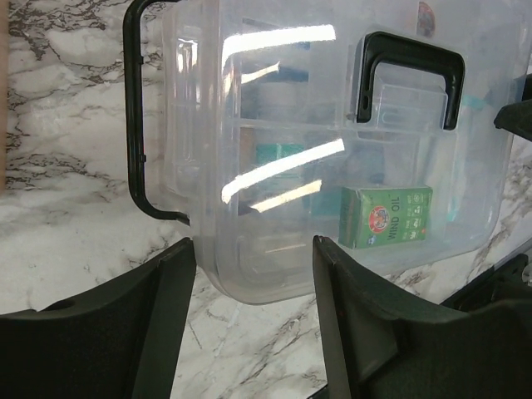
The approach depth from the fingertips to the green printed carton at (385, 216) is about 2.7 centimetres.
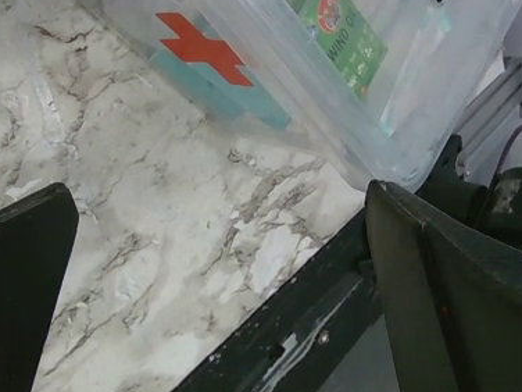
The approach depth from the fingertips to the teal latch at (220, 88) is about 12.2 centimetres.
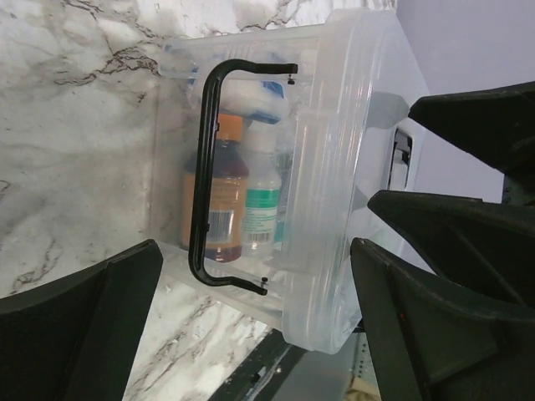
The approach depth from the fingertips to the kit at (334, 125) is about 2.9 centimetres.
